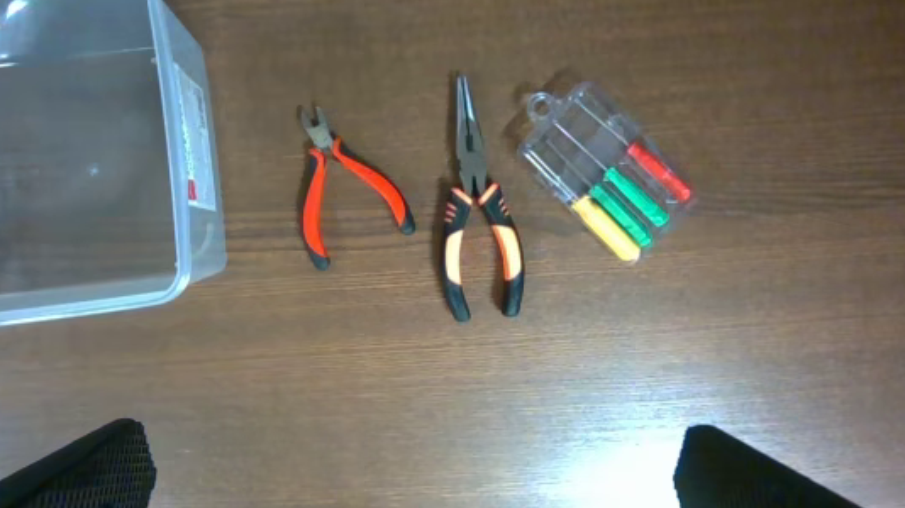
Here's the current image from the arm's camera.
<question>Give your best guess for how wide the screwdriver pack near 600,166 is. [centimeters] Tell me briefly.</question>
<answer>The physical width of the screwdriver pack near 600,166 comes out to 7.6 cm.</answer>
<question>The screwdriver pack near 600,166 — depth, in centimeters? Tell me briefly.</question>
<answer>The screwdriver pack near 600,166 appears at a camera distance of 38.4 cm.</answer>
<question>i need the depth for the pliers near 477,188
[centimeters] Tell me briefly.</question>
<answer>The pliers near 477,188 sits 38.0 cm from the camera.</answer>
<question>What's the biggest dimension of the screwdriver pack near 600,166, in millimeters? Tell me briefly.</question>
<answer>The real-world length of the screwdriver pack near 600,166 comes to approximately 133 mm.</answer>
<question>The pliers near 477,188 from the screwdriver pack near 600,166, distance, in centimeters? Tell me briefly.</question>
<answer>The distance of the pliers near 477,188 from the screwdriver pack near 600,166 is about 8.9 cm.</answer>
